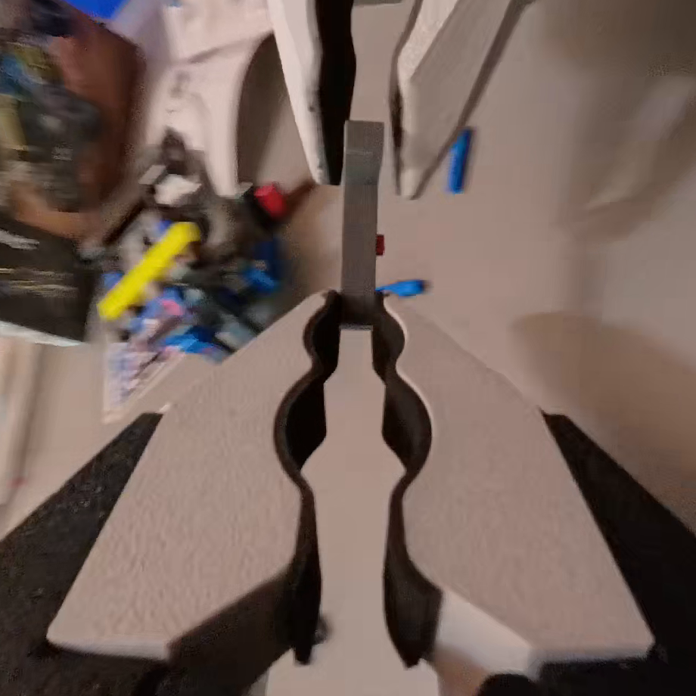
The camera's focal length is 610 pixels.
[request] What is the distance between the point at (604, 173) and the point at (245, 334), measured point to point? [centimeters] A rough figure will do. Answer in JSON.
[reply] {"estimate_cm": 14}
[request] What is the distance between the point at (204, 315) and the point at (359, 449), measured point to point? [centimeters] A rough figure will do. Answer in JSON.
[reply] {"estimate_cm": 8}
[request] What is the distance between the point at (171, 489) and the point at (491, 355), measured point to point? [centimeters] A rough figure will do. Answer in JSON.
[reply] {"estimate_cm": 12}
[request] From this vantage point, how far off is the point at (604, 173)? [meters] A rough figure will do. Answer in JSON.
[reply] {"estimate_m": 0.17}
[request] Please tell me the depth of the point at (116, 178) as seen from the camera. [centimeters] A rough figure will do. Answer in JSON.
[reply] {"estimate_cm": 46}
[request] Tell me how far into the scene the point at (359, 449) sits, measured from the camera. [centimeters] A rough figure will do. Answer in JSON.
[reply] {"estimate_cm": 21}
